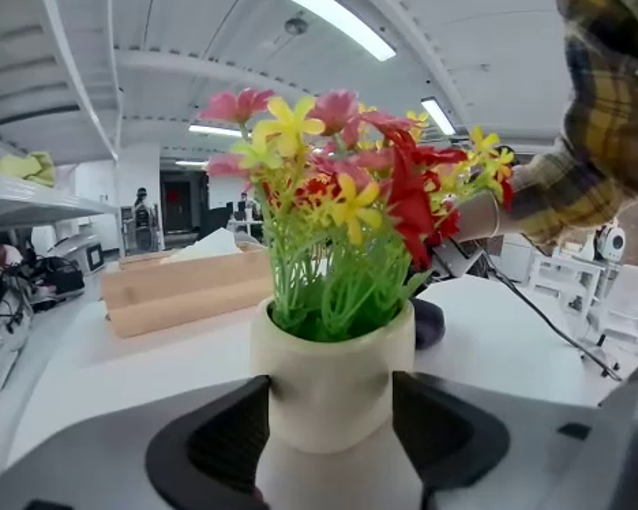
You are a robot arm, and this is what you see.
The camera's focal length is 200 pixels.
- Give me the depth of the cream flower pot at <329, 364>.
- 7.5 centimeters
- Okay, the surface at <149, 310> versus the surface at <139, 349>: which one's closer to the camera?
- the surface at <139, 349>
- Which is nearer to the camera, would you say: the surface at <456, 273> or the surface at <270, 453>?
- the surface at <270, 453>
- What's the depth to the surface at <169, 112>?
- 296.6 centimeters
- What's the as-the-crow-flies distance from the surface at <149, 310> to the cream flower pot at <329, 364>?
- 24.8 centimeters
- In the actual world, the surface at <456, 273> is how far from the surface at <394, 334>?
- 17.8 centimeters
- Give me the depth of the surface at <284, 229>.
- 8.7 centimeters
